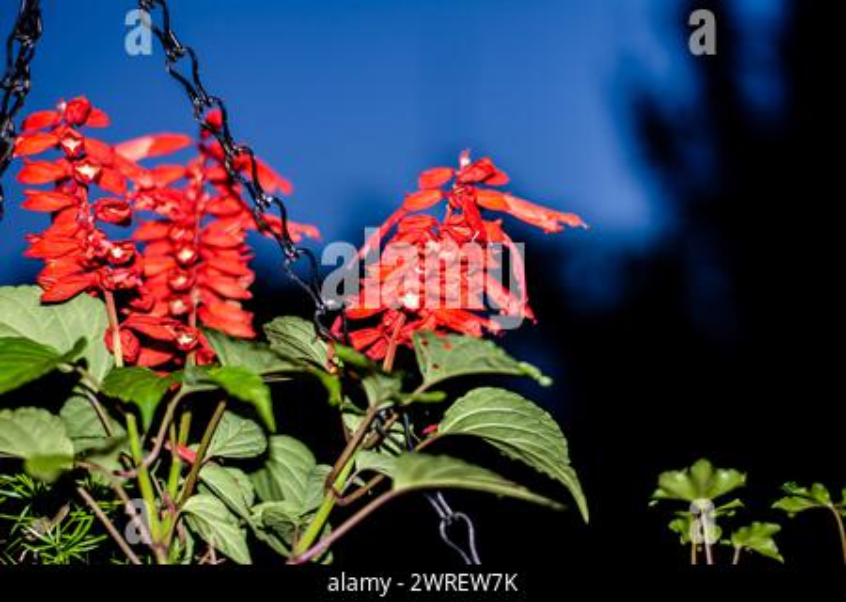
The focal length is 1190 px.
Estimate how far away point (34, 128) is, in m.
0.581
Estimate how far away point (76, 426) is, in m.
0.579
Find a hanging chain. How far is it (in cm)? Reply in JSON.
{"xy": [448, 516], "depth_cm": 50.7}
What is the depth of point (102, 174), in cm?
56.1
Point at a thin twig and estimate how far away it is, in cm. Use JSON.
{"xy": [202, 454], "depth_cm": 51.5}
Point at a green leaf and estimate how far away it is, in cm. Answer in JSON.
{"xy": [450, 476], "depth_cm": 45.2}
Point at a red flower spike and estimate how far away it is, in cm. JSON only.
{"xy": [444, 251], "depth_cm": 56.5}
